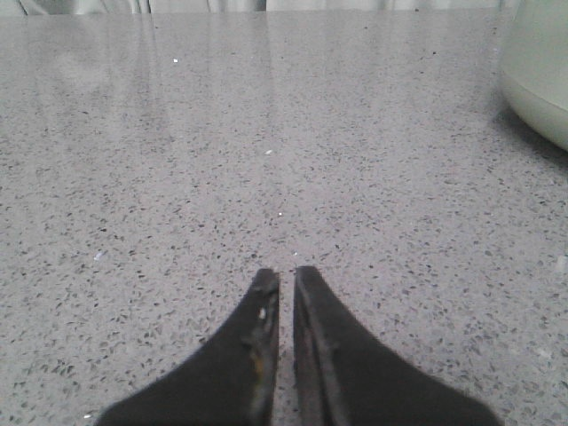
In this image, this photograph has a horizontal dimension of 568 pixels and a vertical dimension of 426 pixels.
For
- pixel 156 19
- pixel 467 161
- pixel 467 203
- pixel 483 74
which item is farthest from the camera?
pixel 156 19

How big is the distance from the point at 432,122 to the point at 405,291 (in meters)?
0.17

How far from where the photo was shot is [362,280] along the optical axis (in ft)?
0.61

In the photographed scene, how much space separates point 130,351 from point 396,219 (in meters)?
0.13

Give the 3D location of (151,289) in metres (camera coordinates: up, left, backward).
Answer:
(-0.039, 0.055, -0.180)

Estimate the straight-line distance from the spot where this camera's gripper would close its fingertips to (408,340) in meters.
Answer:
0.07

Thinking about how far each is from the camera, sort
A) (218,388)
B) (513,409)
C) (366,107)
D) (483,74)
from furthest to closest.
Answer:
(483,74), (366,107), (513,409), (218,388)

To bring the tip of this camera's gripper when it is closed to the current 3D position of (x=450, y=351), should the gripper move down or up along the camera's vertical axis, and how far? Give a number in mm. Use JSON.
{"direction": "down", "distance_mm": 22}

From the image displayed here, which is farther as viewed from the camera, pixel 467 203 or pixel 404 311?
pixel 467 203

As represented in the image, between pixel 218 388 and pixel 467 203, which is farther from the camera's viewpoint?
pixel 467 203

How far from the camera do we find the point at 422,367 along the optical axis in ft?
0.49

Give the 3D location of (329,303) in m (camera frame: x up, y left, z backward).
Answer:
(-0.022, -0.009, -0.090)

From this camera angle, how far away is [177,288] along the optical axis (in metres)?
0.18

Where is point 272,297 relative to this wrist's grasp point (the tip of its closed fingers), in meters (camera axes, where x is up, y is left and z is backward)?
(0.011, 0.002, 0.022)

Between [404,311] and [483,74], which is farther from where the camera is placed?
[483,74]

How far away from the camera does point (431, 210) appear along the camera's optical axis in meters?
0.23

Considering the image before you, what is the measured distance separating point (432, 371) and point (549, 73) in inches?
7.10

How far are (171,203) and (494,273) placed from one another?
15.7cm

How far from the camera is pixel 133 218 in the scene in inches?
8.60

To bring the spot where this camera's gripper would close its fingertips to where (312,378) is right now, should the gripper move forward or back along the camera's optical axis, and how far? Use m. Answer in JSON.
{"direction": "back", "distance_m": 0.043}

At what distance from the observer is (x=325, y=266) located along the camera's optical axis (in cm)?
19.1

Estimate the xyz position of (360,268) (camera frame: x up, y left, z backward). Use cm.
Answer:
(-3.2, -3.3, -19.1)

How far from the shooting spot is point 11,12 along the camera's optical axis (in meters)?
0.58

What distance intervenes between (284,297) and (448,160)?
0.20m

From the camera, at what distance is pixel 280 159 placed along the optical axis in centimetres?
26.8

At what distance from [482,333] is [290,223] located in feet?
0.31

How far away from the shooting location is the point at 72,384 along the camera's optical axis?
0.14 m
